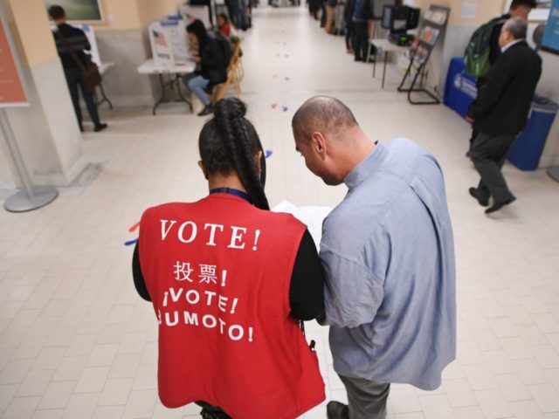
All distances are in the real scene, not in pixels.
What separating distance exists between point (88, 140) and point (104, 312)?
3.29 m

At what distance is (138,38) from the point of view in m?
5.80

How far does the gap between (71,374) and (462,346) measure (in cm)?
221

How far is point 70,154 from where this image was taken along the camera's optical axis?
13.4 feet

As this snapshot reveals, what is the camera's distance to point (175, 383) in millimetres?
1108

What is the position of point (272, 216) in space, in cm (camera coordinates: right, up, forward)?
(-2, -2, 96)

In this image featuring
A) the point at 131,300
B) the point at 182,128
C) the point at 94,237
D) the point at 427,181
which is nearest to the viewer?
the point at 427,181

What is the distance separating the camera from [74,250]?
311 centimetres

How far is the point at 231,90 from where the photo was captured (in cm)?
702

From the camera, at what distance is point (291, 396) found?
3.63 ft

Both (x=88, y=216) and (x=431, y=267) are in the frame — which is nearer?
(x=431, y=267)

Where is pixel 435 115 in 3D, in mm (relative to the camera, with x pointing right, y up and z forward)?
(2241, 1350, 5621)

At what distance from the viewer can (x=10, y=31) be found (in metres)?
3.26

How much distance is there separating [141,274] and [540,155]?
4283 mm

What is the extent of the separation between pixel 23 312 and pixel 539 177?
4611mm

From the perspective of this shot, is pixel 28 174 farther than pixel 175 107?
No

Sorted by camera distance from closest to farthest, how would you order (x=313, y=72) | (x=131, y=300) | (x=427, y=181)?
(x=427, y=181) < (x=131, y=300) < (x=313, y=72)

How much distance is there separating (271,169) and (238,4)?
10312 millimetres

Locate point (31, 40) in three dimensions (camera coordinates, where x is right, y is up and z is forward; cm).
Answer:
(-221, 151, 349)

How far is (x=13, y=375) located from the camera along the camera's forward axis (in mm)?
2176

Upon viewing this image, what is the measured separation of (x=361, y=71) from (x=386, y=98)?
1.99 meters

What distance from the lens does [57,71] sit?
12.7ft
